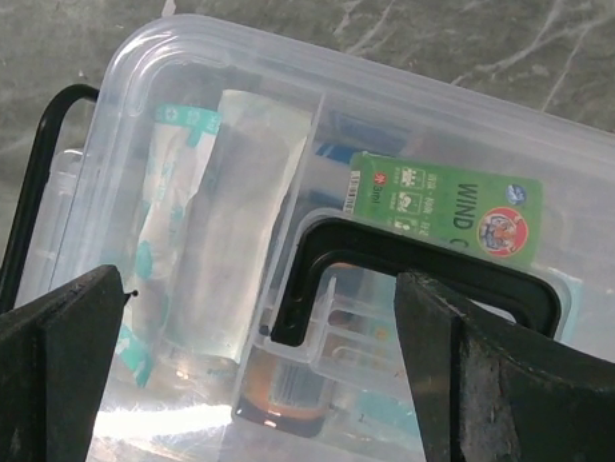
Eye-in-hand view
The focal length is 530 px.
[request] which is nearer, the surface at [95, 47] or the surface at [216, 274]
[reply] the surface at [216, 274]
[request] How far back from the lens is the surface at [143, 162]?
[reply] ~0.151 m
[request] Could you figure out which of the surface at [28, 11] and the surface at [238, 135] is farther away?
[reply] the surface at [28, 11]
[request] Please tell me the depth of the surface at [210, 143] as seen from the camera.
[reply] ~0.151 m
